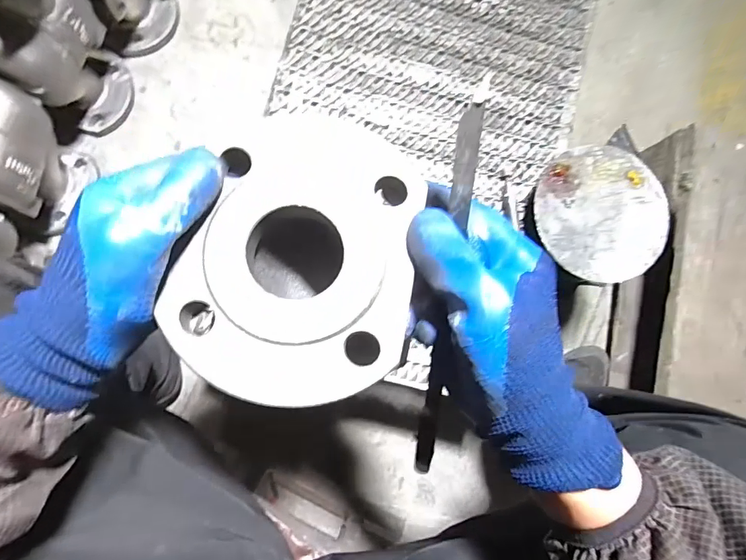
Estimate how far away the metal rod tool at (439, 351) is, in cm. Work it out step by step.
Opposite edges: (476, 90), (416, 472)
Real size across the line of sight ≈ 23.5 cm
Size in pixels = sqrt((476 - 416)^2 + (472 - 90)^2) = 387 px
Focal length ≈ 430 px
Depth = focal length * real size / size in pixels = 430 * 23.5 / 387 = 26.1 cm
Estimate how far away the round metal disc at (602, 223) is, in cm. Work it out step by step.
Opposite edges: (603, 145), (603, 284)
Real size across the line of sight ≈ 17.0 cm
Size in pixels = 284 - 145 = 139 px
Depth = focal length * real size / size in pixels = 430 * 17.0 / 139 = 52.6 cm
